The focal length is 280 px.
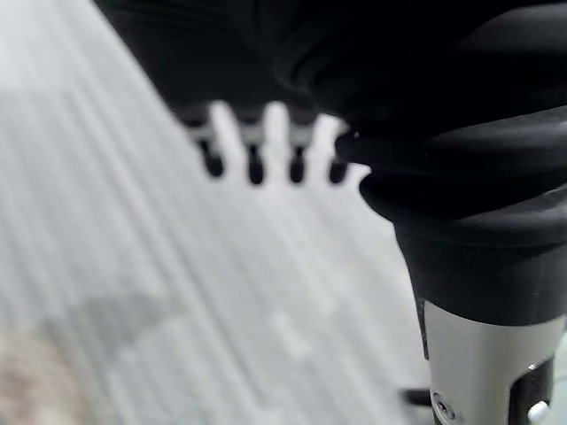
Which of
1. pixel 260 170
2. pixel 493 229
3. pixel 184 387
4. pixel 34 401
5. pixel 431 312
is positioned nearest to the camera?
pixel 493 229

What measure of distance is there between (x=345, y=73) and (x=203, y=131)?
7.7 centimetres

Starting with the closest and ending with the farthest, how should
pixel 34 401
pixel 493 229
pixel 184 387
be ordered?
1. pixel 493 229
2. pixel 34 401
3. pixel 184 387

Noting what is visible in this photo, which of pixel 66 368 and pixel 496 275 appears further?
pixel 66 368

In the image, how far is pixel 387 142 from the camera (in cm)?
6.9

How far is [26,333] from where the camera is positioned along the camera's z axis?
0.23 m

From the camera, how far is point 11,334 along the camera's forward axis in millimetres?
225

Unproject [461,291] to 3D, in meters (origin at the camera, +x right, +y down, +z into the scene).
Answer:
(0.051, 0.019, 0.083)

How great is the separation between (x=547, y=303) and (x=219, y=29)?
0.12m

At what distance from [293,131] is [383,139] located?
0.07 metres

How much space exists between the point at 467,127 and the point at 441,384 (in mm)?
93

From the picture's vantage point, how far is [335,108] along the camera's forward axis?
74 mm

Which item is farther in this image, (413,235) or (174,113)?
(174,113)

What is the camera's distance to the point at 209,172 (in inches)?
6.16

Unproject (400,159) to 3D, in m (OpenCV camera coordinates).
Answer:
(0.027, -0.017, 0.068)

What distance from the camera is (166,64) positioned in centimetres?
8.6

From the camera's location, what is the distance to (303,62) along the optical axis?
0.07m

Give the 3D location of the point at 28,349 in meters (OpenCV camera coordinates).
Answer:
(-0.215, 0.100, 0.227)

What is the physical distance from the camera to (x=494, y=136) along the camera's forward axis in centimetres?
5.8

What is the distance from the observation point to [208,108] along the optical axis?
10.6 centimetres

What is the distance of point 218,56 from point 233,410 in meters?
0.34

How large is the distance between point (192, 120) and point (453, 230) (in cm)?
10.1

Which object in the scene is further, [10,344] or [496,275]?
[10,344]
